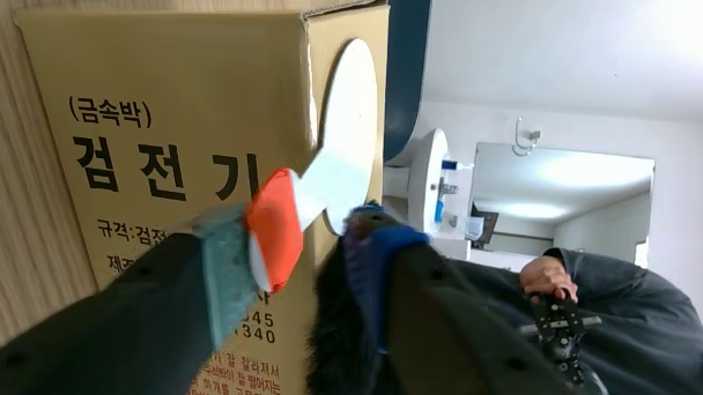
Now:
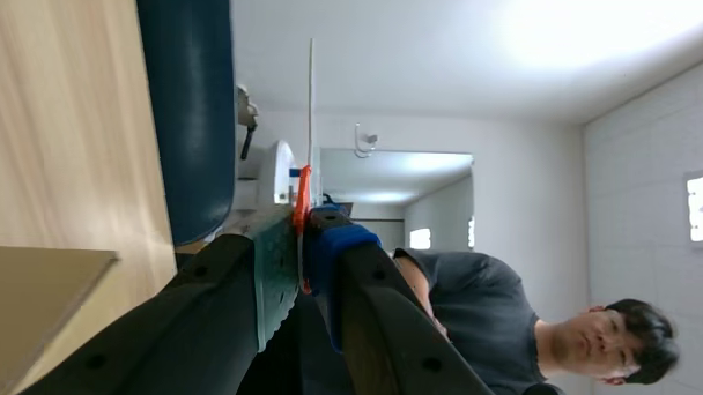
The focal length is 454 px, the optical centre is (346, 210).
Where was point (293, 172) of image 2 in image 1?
[445, 164]
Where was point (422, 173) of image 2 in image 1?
[586, 185]
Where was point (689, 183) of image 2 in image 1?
out of view
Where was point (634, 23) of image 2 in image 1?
out of view
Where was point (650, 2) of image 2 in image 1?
out of view
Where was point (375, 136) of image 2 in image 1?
[537, 133]
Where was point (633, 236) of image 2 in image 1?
out of view
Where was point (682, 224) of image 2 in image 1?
out of view
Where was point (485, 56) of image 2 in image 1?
[689, 44]
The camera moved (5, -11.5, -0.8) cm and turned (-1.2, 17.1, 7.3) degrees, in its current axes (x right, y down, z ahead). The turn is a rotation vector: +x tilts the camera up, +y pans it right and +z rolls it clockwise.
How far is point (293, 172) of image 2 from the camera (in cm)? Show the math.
In image 1: (445, 164)
Lens distortion: small
With the camera's turn undone = (445, 164) rotated by (1.2, -17.1, -7.3) degrees = (301, 152)
Disparity in y = 152 - 172 = -20 px
Pixels from centre = 152 - 210 = -58 px
Depth = (focal length * move down - pixels from centre * move ahead) / disparity = (454 * (-11.5) - (-58) * (-0.8)) / (-20) = (-5221 - 46.4) / (-20) = -5267.4 / (-20) = 263.4 cm
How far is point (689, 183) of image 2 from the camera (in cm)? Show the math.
In image 1: out of view, so can't triangulate
Estimated depth ~ 200.1 cm
